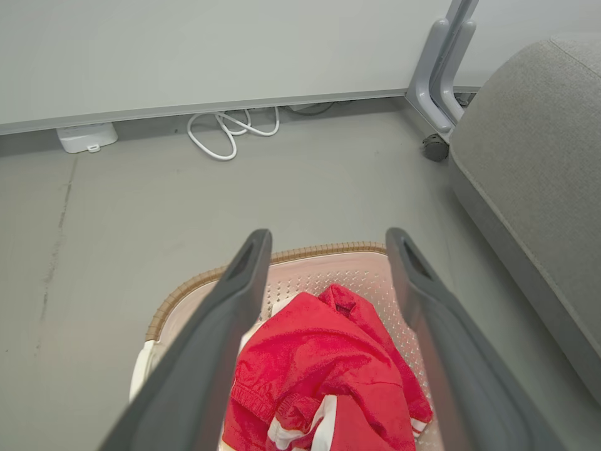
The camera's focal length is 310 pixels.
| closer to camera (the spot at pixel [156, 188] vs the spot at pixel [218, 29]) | the spot at pixel [218, 29] |
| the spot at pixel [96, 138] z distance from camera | 612 mm |
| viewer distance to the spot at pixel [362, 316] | 370 mm |
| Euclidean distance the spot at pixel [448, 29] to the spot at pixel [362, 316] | 633 mm |
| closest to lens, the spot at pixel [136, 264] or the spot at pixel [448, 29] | the spot at pixel [136, 264] |
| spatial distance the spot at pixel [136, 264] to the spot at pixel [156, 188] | 152 mm |
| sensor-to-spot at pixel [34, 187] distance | 560 mm |
